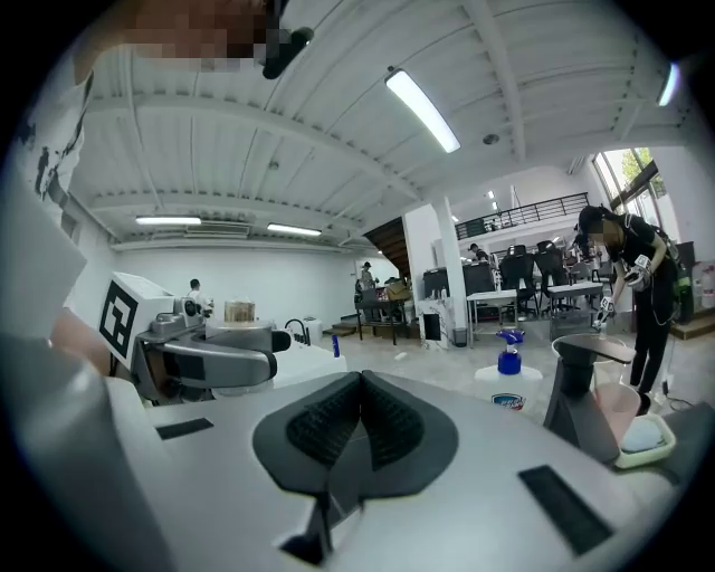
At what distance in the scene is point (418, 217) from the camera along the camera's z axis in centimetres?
501.9

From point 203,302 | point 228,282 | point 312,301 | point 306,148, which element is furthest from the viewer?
point 312,301

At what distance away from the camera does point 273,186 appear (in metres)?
3.05

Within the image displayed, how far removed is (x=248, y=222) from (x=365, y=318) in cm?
468.7

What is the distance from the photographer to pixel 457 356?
283.2 cm

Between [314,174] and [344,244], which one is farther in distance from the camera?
[344,244]

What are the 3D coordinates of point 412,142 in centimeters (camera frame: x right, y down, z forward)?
(94.0, -255.6, 237.5)

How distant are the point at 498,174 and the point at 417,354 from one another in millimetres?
4331

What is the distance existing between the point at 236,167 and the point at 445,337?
17.041 feet

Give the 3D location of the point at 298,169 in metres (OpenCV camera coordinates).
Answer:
(-1.170, -2.254, 2.751)

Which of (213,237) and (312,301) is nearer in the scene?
(213,237)

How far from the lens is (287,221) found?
182.35 inches

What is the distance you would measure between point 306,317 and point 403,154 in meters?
5.83

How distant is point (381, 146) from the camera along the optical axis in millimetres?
2474

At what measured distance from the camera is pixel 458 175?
126.70 inches

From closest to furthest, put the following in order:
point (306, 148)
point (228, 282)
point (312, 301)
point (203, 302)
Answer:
point (306, 148) < point (203, 302) < point (228, 282) < point (312, 301)

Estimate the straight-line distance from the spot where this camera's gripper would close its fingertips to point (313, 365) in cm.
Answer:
176.5

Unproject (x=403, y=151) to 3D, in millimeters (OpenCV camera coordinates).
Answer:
(823, -2526, 2598)

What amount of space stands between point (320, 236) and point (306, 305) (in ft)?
8.86

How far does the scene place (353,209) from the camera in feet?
15.36

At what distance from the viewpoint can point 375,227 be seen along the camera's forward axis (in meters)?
5.33

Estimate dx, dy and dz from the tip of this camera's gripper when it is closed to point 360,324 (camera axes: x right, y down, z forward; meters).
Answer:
(0.024, 1.145, 5.096)

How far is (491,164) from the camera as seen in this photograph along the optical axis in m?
2.67

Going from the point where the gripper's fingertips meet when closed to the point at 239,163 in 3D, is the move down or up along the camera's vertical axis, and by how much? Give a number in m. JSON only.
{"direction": "up", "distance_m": 2.234}

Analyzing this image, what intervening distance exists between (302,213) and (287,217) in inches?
15.42

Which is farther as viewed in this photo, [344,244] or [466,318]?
[344,244]

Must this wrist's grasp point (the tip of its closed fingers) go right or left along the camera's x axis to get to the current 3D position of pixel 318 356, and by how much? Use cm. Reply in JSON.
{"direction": "left", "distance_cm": 47.1}
